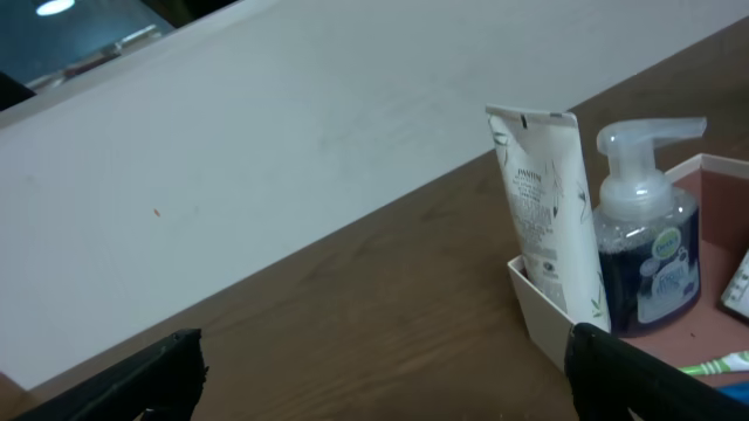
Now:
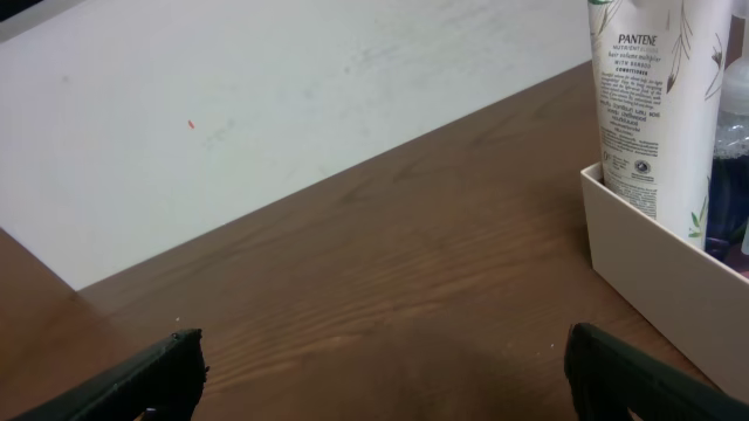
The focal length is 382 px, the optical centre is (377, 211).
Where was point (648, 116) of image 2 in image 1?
[546, 231]
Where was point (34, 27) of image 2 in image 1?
[1, 133]
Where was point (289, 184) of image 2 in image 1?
[255, 262]
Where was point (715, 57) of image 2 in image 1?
[581, 196]
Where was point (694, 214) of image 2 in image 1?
[593, 300]
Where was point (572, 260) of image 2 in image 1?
[514, 331]
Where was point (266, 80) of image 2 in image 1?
[230, 169]
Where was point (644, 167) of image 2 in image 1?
[550, 267]
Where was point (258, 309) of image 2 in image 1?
[229, 397]
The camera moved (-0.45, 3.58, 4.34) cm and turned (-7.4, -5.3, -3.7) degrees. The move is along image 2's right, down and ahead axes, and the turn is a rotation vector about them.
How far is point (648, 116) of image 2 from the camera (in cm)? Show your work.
In image 1: (546, 231)
Lens distortion: small
Without the rotation = (546, 231) rotated by (7.4, 5.3, 3.7) degrees = (590, 194)
Shift in y = 194 - 116 = 78 px
Pixels from centre = 194 - 211 = -17 px
Depth = (focal length × move down - pixels from centre × move ahead) / shift = (382 × 3.58 - (-17) × 4.34) / 78 = (1367.56 - (-73.78)) / 78 = 1441.34 / 78 = 18.5 cm
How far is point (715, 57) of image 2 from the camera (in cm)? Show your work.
In image 1: (581, 196)
Lens distortion: small
Without the rotation = (581, 196) rotated by (7.4, 5.3, 3.7) degrees = (634, 159)
Shift in y = 159 - 57 = 102 px
Pixels from centre = 159 - 211 = -52 px
Depth = (focal length × move down - pixels from centre × move ahead) / shift = (382 × 3.58 - (-52) × 4.34) / 102 = (1367.56 - (-225.68)) / 102 = 1593.24 / 102 = 15.6 cm
